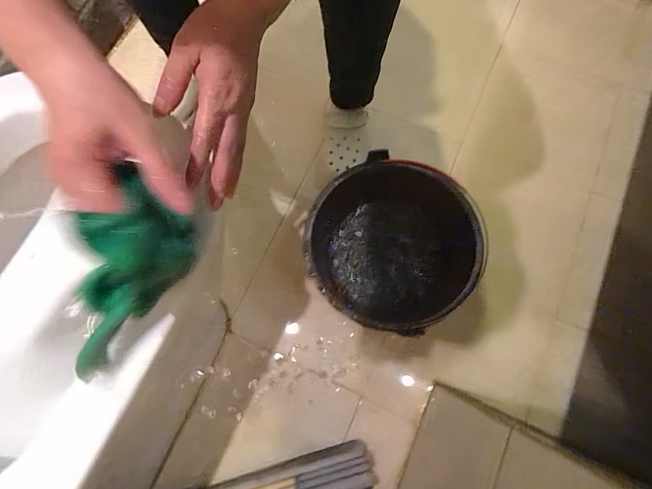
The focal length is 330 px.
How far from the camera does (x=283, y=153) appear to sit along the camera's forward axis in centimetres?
74.3

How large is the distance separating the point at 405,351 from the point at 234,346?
34.6 centimetres

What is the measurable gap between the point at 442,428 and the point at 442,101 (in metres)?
0.724

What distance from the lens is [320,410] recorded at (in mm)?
646

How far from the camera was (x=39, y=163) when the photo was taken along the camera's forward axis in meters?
0.406

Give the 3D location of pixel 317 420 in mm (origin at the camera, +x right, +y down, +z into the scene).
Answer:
(-16, 338, 637)

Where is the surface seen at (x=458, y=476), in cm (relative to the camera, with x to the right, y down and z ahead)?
(21.5, 37.6, 53.9)

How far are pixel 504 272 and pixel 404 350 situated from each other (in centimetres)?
28.0

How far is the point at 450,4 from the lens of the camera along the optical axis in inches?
35.15

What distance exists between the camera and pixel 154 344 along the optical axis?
0.934 ft

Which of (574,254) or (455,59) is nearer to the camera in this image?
(574,254)

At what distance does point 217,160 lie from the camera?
29.9 centimetres

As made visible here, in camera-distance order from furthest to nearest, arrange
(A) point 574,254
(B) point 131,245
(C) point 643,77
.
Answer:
(C) point 643,77, (A) point 574,254, (B) point 131,245

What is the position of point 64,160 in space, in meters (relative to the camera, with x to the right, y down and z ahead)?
(-0.162, -0.052, 0.205)

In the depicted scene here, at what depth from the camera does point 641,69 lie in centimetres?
78.0

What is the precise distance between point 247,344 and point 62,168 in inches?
20.83

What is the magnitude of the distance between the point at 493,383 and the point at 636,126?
641mm

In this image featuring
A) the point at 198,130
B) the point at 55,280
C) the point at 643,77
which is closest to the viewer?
the point at 198,130

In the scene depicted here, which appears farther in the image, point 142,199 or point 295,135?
point 295,135

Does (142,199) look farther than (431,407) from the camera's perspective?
No

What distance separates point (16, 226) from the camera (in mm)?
431

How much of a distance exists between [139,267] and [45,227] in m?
0.384

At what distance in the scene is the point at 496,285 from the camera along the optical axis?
71.8 cm
